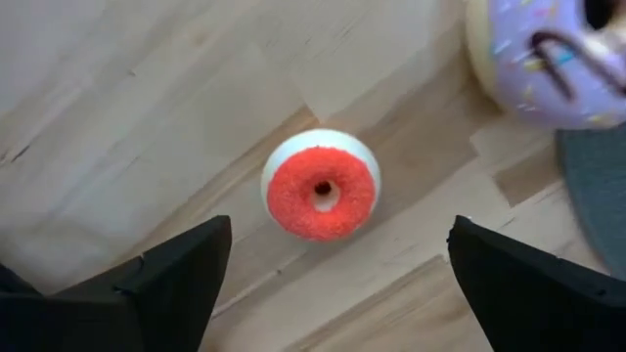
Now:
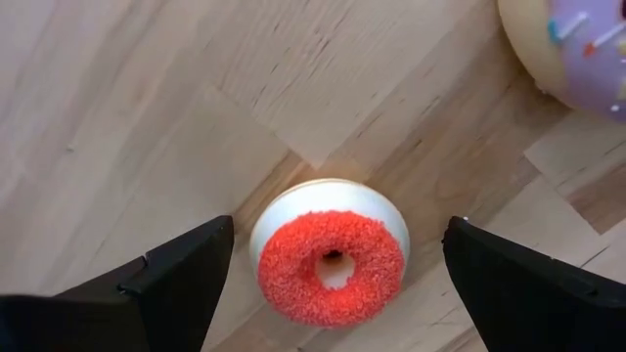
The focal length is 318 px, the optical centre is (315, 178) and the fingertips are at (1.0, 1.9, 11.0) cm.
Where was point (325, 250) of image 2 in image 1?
[322, 176]
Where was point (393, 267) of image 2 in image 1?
[367, 197]
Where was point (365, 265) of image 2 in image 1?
[348, 193]
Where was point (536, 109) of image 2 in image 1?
[480, 108]
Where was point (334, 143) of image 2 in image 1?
[338, 105]
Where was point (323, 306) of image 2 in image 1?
[312, 220]
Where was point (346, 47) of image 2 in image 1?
[360, 37]
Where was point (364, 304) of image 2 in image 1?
[342, 223]
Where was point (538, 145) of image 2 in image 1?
[479, 134]
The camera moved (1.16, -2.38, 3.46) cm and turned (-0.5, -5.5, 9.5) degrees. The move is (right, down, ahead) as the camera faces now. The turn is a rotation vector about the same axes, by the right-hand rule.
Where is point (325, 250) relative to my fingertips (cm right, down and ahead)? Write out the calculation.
Match in image 1: (322, 176)
Lens distortion: small
With the camera's turn undone = (322, 176) rotated by (0.5, 5.5, -9.5) degrees = (352, 170)
Disparity in y = 170 - 250 = -80 px
Pixels from centre = 170 - 178 = -8 px
Depth = (focal length * move down - pixels from centre * move ahead) / disparity = (318 * (-2.38) - (-8) * 3.46) / (-80) = (-756.84 - (-27.68)) / (-80) = -729.16 / (-80) = 9.1 cm
Right of the camera = (x - centre x) * depth / focal length = (325 - 315) * 9.1 / 318 = 0.3 cm
Down from the camera = (y - centre y) * depth / focal length = (250 - 178) * 9.1 / 318 = 2.1 cm
From the fingertips = (right, down, depth) - fingertips = (0.3, 2.1, 9.1) - (1.0, 1.9, 11.0) = (-0.7, 0.2, -1.9) cm
Would the fingertips close on that exact spot? yes
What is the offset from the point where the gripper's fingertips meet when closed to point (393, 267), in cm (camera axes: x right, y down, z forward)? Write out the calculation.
Match in image 1: (367, 197)
Lens distortion: small
With the camera's turn undone = (367, 197) rotated by (0.5, 5.5, -9.5) degrees = (401, 183)
Disparity in y = 183 - 267 = -84 px
Pixels from centre = 183 - 178 = 5 px
Depth = (focal length * move down - pixels from centre * move ahead) / disparity = (318 * (-2.38) - 5 * 3.46) / (-84) = (-756.84 - 17.3) / (-84) = -774.14 / (-84) = 9.2 cm
Right of the camera = (x - centre x) * depth / focal length = (393 - 315) * 9.2 / 318 = 2.3 cm
Down from the camera = (y - centre y) * depth / focal length = (267 - 178) * 9.2 / 318 = 2.6 cm
From the fingertips = (right, down, depth) - fingertips = (2.3, 2.6, 9.2) - (1.0, 1.9, 11.0) = (1.3, 0.7, -1.8) cm
Would the fingertips close on that exact spot? yes
